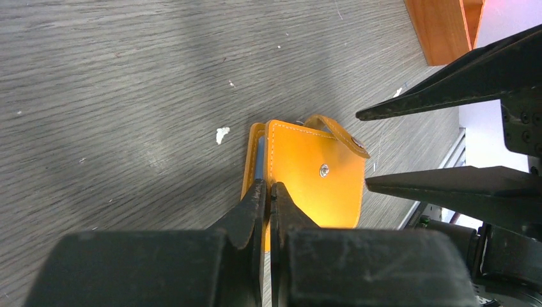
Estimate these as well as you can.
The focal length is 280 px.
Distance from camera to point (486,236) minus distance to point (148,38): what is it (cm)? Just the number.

19.6

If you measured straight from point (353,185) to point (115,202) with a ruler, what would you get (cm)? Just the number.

15.1

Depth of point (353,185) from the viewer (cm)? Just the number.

19.8

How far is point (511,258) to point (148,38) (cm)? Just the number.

36.6

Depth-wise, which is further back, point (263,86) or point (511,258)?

point (511,258)

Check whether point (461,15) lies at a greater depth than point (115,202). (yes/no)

yes

